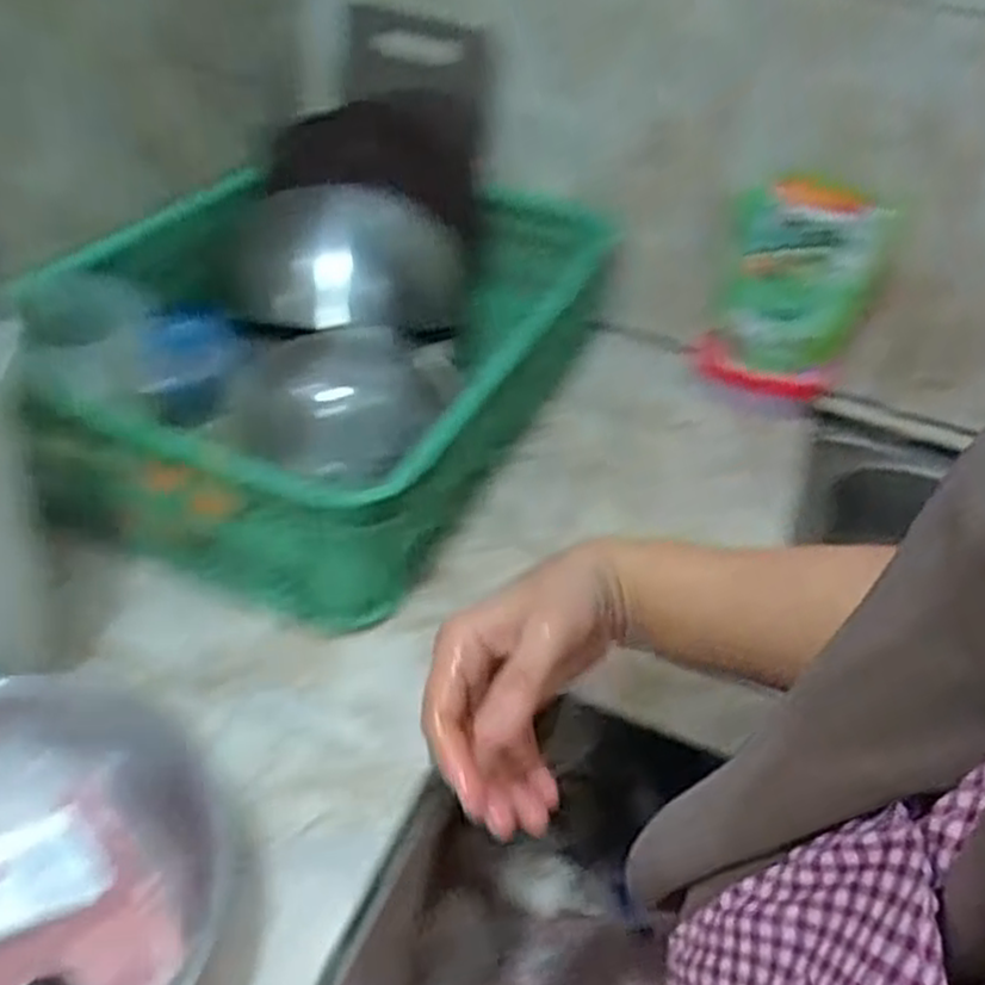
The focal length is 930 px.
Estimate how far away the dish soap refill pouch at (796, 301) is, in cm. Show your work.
Edge pixels: (822, 176), (764, 394)
Real size ~ 23.3 cm
Size in the image = sqrt((822 - 764)**2 + (394 - 176)**2) = 226 px
Distance = focal length * real size / size in the image = 930 * 23.3 / 226 = 95.9 cm
